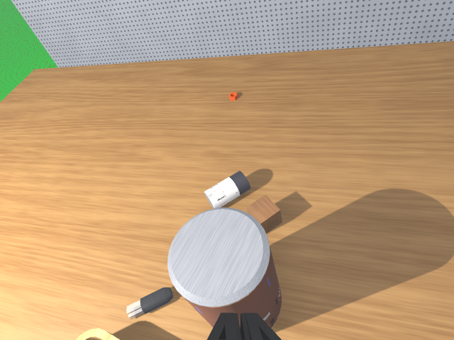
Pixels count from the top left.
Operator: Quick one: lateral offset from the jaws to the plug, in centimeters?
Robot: 7.3 centimetres left.
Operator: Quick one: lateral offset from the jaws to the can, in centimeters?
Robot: 0.2 centimetres left.
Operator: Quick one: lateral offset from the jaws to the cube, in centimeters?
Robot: 4.4 centimetres right.
